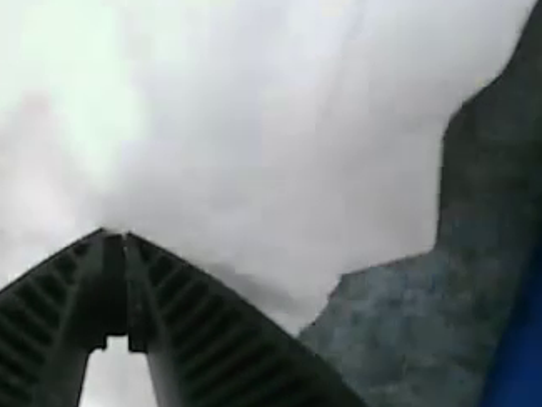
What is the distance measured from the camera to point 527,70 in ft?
0.426

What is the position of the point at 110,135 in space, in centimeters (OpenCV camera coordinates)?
(-2.7, -1.2, 12.7)

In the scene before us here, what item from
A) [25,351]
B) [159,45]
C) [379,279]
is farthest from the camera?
[379,279]

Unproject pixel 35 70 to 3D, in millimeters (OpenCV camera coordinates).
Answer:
(-40, -22, 123)

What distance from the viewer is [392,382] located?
0.160 meters

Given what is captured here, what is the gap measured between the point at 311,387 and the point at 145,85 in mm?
56

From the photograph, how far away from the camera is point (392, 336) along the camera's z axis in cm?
15.4

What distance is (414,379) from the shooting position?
0.523 ft

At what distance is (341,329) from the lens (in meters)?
0.152

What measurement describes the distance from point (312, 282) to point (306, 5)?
52 millimetres

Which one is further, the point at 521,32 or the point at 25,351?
the point at 521,32

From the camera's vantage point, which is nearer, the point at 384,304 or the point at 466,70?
the point at 466,70

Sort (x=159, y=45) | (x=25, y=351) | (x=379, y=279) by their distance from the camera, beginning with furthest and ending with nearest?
(x=379, y=279)
(x=159, y=45)
(x=25, y=351)

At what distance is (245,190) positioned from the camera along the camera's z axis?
5.22 inches

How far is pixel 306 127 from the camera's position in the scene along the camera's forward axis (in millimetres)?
129

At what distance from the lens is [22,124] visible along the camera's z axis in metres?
0.127

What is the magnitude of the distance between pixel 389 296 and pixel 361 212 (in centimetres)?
2.0

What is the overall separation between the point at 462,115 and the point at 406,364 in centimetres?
5.3

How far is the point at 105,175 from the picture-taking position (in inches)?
5.11

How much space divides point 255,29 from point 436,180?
4.3 cm

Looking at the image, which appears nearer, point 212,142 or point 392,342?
point 212,142

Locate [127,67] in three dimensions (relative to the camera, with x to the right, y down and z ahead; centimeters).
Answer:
(-2.4, -2.3, 12.3)

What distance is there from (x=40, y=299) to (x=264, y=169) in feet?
0.146
